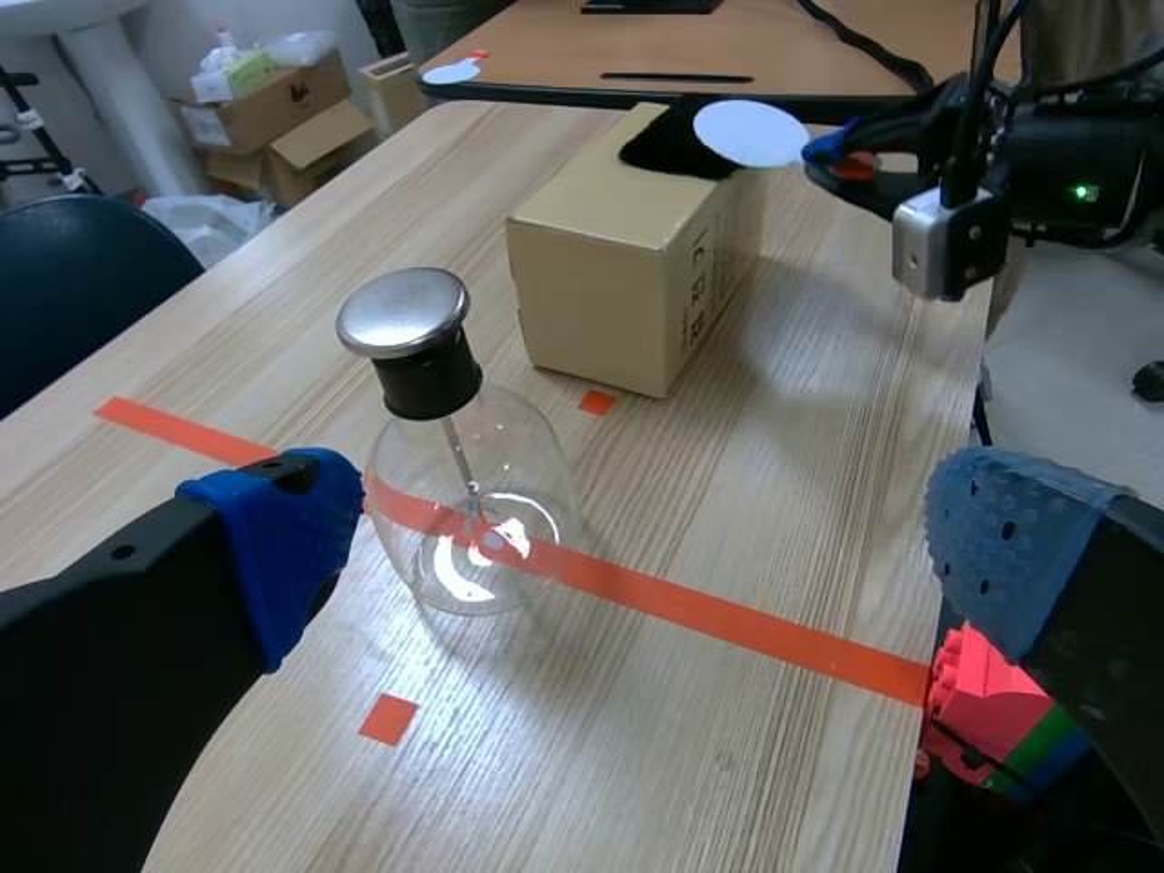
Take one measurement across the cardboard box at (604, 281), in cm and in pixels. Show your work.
True size ≈ 13.9 cm
Edge pixels: (545, 366), (679, 176)
Apparent size = √((679 − 545)² + (366 − 176)²) = 232 px
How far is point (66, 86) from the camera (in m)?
2.038
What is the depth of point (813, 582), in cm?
33.5
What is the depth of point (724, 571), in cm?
34.4
